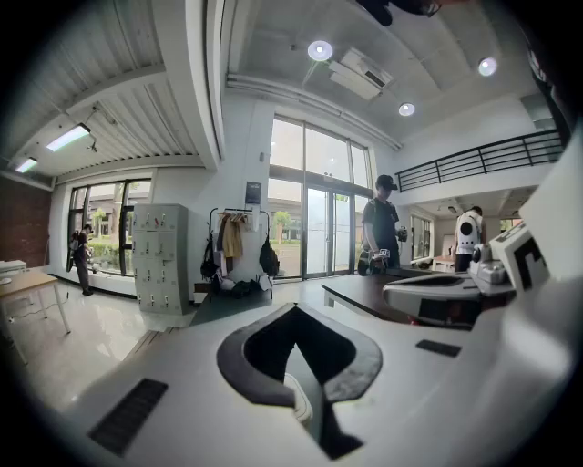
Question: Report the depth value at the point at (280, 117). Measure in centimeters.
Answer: Maybe 308.0 centimeters.

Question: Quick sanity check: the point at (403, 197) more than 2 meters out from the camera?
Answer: Yes

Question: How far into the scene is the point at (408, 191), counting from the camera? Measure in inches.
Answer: Around 162.9 inches.

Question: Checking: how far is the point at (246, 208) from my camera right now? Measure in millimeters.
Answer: Somewhere near 2593 millimeters.

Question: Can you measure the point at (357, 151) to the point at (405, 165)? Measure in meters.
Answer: approx 2.067 meters

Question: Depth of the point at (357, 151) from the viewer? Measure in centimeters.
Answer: I'd say 416.4 centimeters.

